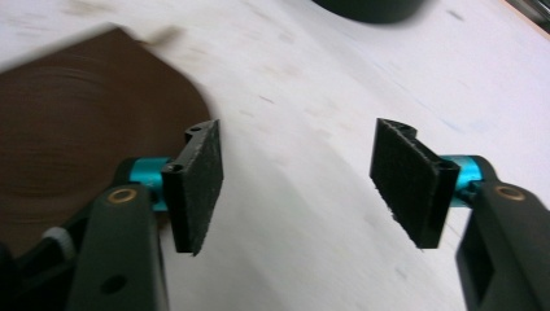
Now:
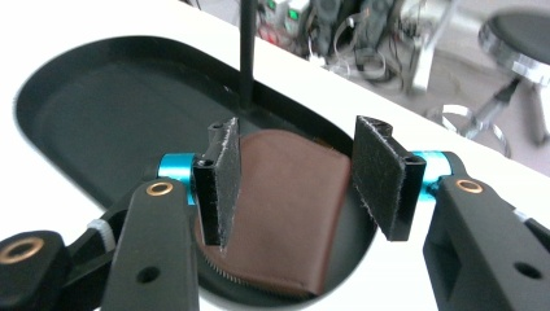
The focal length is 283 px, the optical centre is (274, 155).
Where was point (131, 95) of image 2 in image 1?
out of view
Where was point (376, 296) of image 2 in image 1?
[430, 39]
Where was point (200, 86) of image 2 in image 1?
out of view
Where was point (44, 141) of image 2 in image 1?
out of view
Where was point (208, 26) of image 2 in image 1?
out of view
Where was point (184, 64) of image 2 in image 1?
out of view
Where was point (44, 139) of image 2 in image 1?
out of view
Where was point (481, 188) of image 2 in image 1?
on the gripper
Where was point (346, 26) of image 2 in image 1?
out of view
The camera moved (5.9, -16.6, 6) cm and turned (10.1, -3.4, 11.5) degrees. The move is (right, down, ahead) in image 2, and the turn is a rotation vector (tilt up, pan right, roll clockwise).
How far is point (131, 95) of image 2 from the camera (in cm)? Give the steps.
Same point in image 1: out of view, so can't triangulate
Depth ≈ 25.9 cm
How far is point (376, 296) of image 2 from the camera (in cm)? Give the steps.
Same point in image 1: (430, 39)
Lens distortion: small
With the camera's turn undone = (430, 39) rotated by (-10.1, 3.4, -11.5) degrees = (421, 62)
Disparity in y = 62 - 296 = -234 px
Pixels from centre = 62 - 155 = -93 px
Depth = (focal length × move down - pixels from centre × move ahead) / disparity = (283 × (-16.6) - (-93) × 6) / (-234) = (-4697.8 - (-558)) / (-234) = -4139.8 / (-234) = 17.7 cm
